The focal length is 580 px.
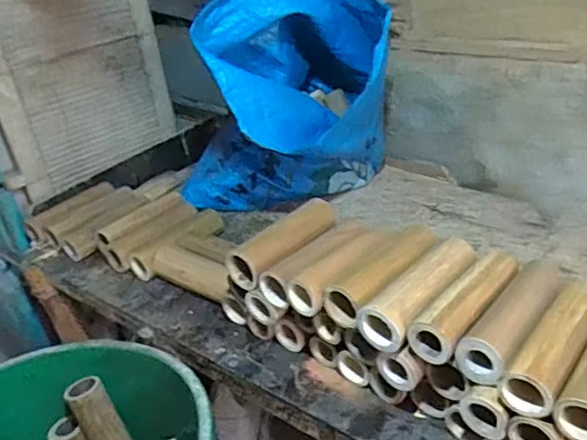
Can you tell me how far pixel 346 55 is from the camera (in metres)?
1.11

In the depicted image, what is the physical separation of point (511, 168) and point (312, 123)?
0.43 metres

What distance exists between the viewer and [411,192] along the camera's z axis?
1.22 meters

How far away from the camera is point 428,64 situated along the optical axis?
1.21 meters

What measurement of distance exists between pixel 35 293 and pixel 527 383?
0.97 m

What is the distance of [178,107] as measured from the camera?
140.7 cm

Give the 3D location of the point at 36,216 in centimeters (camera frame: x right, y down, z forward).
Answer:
(-48.9, -0.5, 115.7)

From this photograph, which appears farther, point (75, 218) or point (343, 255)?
point (75, 218)

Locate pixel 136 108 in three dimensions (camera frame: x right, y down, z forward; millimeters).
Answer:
(-348, -248, 1332)

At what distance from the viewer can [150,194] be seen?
1.26m

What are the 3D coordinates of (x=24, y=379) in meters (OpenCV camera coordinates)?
(-0.400, 0.239, 0.895)

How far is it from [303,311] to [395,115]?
70.4cm

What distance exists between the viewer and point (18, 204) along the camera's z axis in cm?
121.6

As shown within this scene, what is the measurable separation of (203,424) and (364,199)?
62.6cm

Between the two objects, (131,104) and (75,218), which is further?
(131,104)

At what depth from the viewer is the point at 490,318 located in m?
0.60

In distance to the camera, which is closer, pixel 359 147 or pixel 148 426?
pixel 148 426

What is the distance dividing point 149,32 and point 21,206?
17.97 inches

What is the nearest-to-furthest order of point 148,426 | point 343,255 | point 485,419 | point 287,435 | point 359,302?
point 485,419
point 359,302
point 343,255
point 148,426
point 287,435

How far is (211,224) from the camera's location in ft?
3.61

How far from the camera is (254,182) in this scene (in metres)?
1.18

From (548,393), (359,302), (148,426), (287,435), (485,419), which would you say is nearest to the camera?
(548,393)

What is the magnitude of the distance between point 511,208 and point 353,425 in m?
0.62
